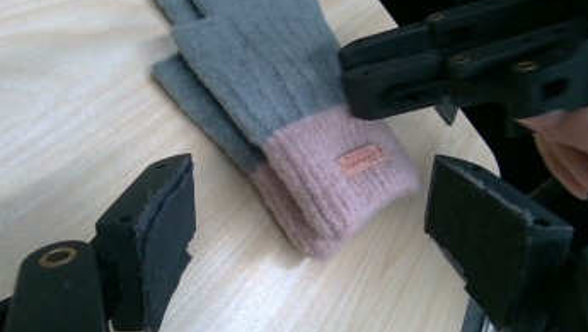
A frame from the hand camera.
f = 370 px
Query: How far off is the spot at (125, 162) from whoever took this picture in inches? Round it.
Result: 6 in.
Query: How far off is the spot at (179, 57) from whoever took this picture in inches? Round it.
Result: 7 in.
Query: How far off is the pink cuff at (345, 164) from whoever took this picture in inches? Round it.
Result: 7 in.
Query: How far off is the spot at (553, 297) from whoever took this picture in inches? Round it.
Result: 3 in.
